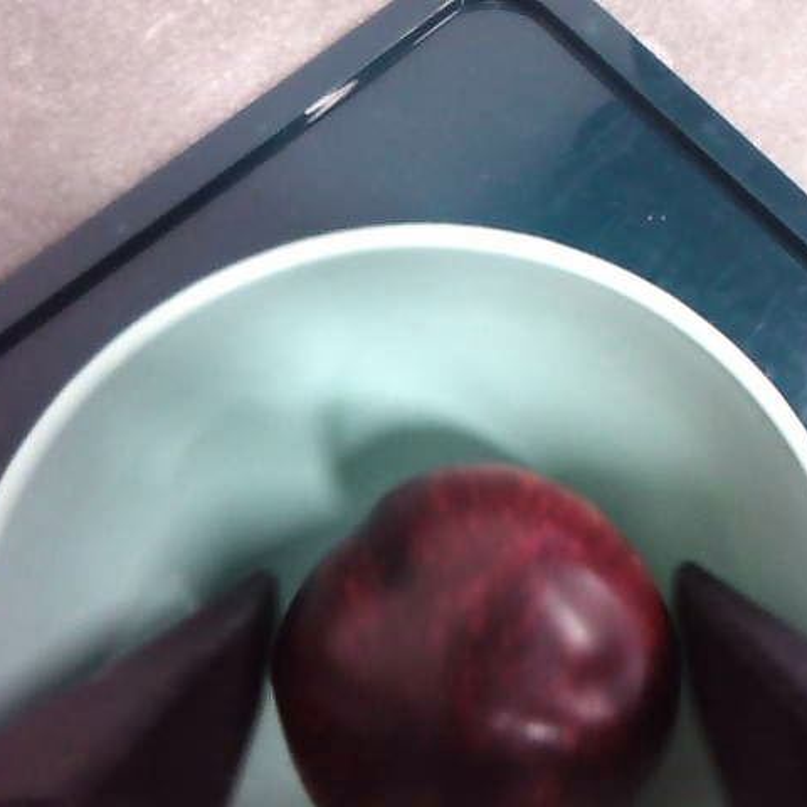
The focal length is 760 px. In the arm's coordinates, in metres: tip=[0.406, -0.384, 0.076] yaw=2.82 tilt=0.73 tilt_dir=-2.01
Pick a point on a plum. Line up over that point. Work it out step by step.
Plum: at (474, 648)
Where the gripper would land: (484, 587)
Gap right in the picture ~ -0.005 m
Gap up in the picture ~ -0.011 m
Picture right, in the arm's axes = (cos(yaw), sin(yaw)) = (cos(2.82), sin(2.82)) = (-0.949, 0.316)
Picture up, in the arm's axes = (-sin(yaw), cos(yaw)) = (-0.316, -0.949)
Move = gap right * picture right + gap up * picture up = -0.005 * (-0.949, 0.316) + (-0.011) * (-0.316, -0.949) = (0.008, 0.009) m
New position = tip + move = (0.406, -0.384) + (0.008, 0.009) = (0.414, -0.375) m
Length of the move = sqrt(0.008**2 + 0.009**2) = 0.012 m
Already lined up (within 0.02 m)? 0.012 < 0.02, so yes
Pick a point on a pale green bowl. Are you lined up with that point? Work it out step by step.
Pale green bowl: at (432, 337)
Where the gripper would land: (484, 587)
Gap right in the picture ~ -0.009 m
Gap up in the picture ~ 0.046 m
Picture right, in the arm's axes = (cos(yaw), sin(yaw)) = (cos(2.82), sin(2.82)) = (-0.949, 0.316)
Picture up, in the arm's axes = (-sin(yaw), cos(yaw)) = (-0.316, -0.949)
Move = gap right * picture right + gap up * picture up = -0.009 * (-0.949, 0.316) + 0.046 * (-0.316, -0.949) = (-0.006, -0.046) m
New position = tip + move = (0.406, -0.384) + (-0.006, -0.046) = (0.400, -0.430) m
Length of the move = sqrt((-0.006)**2 + (-0.046)**2) = 0.046 m
Lined up (within 0.02 m)? 0.046 >= 0.02, so no
